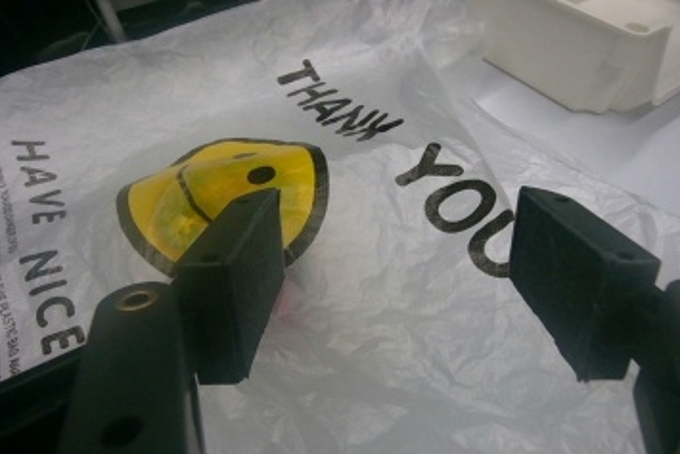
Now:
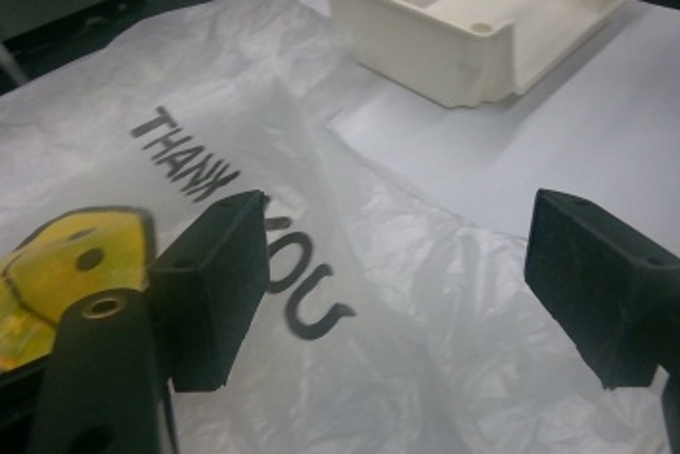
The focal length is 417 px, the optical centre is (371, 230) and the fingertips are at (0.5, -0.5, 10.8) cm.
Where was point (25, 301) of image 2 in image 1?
[196, 204]
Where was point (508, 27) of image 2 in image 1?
[664, 30]
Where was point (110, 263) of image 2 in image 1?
[281, 180]
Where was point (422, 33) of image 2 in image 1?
[565, 29]
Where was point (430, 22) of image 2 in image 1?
[580, 17]
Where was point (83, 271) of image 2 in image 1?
[255, 184]
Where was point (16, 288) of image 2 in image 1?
[189, 191]
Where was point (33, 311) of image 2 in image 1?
[203, 214]
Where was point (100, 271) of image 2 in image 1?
[272, 186]
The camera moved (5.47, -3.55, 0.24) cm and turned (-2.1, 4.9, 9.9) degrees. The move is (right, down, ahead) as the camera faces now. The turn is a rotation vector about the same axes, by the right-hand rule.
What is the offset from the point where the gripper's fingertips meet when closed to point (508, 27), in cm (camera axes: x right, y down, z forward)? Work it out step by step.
In image 1: (664, 30)
Lens distortion: small
Corrected for the turn = (664, 30) rotated by (2.1, -4.9, -9.9) degrees = (581, -22)
Shift in x = 581 - 508 = 73 px
Pixels from centre = 581 - 371 = 210 px
Depth = (focal length * move right - pixels from centre * move ahead) / shift = (417 * 5.47 - 210 * 0.24) / 73 = (2280.99 - 50.4) / 73 = 2230.59 / 73 = 30.6 cm
Right of the camera = (x - centre x) * depth / focal length = (508 - 371) * 30.6 / 417 = 10.1 cm
Down from the camera = (y - centre y) * depth / focal length = (27 - 230) * 30.6 / 417 = -14.9 cm
Offset = (right, down, depth) - fingertips = (10.1, -14.9, 30.6) - (0.5, -0.5, 10.8) = (9.6, -14.4, 19.8) cm
Between the fingers? no
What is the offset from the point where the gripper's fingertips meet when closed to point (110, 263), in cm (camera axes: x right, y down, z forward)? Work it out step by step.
In image 1: (281, 180)
Lens distortion: small
Corrected for the turn = (281, 180) rotated by (2.1, -4.9, -9.9) degrees = (234, 183)
Shift in x = 234 - 110 = 124 px
Pixels from centre = 234 - 371 = -137 px
Depth = (focal length * move right - pixels from centre * move ahead) / shift = (417 * 5.47 - (-137) * 0.24) / 124 = (2280.99 - (-32.88)) / 124 = 2313.87 / 124 = 18.7 cm
Right of the camera ≈ -11.9 cm
Down from the camera ≈ 1.5 cm
Offset = (right, down, depth) - fingertips = (-11.9, 1.5, 18.7) - (0.5, -0.5, 10.8) = (-12.4, 2.0, 7.9) cm
Between the fingers? no
